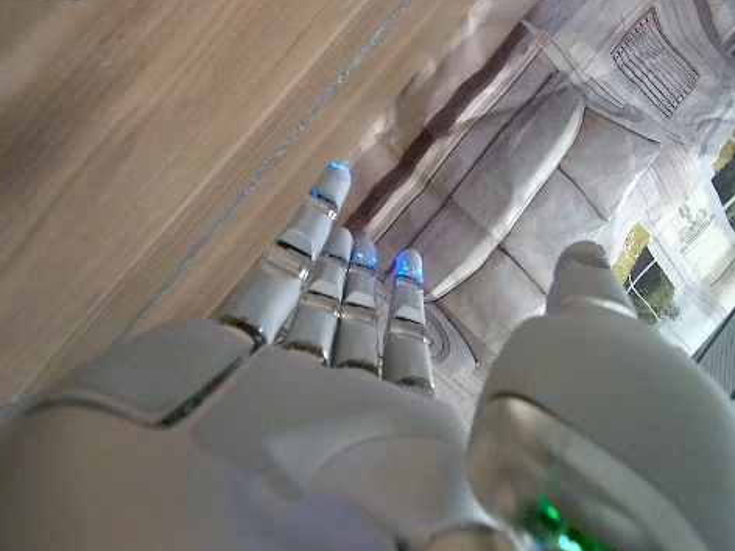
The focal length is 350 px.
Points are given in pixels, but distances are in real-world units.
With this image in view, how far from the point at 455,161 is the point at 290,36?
1.392 feet

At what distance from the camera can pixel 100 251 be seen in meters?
0.26

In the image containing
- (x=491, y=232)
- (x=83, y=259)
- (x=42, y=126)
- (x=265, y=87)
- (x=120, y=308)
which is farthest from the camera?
(x=491, y=232)

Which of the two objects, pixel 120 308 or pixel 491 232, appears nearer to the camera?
pixel 120 308

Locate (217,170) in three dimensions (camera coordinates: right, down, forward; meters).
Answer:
(-0.130, -0.085, 0.316)

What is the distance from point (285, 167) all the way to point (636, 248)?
2.249 ft

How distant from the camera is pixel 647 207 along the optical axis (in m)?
0.66

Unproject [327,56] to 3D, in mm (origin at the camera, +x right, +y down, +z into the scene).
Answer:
(-36, -191, 337)

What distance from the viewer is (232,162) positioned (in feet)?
1.08

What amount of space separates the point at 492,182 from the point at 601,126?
257 mm

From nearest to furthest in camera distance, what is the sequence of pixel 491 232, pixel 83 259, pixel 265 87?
1. pixel 83 259
2. pixel 265 87
3. pixel 491 232

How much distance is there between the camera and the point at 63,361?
1.086 feet

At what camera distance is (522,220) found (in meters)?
0.61

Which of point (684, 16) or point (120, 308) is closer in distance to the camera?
point (120, 308)

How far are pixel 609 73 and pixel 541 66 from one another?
15.4 centimetres

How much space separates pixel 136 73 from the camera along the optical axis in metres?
0.19

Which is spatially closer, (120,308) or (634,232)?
(120,308)

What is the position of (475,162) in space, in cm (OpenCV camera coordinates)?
(20.2, -19.2, 63.0)

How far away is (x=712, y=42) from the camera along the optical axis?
72.2 centimetres

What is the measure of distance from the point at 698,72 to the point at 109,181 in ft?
3.50

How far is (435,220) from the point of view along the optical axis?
0.62 m

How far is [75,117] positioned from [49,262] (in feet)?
0.33

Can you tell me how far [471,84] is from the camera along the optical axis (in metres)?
0.66
